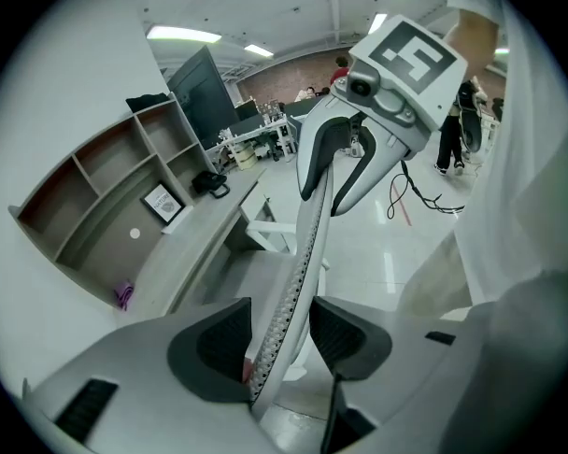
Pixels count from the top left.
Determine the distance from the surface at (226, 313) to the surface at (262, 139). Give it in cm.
Close to 341.8 cm.

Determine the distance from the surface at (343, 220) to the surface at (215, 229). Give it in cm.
Close to 110.7 cm.

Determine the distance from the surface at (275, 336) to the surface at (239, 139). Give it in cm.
Close to 335.3 cm.

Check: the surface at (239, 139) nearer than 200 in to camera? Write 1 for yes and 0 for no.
1

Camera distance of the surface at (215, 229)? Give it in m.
0.485 m, roughly.

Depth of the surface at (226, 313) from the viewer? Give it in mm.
It's 78 mm away.

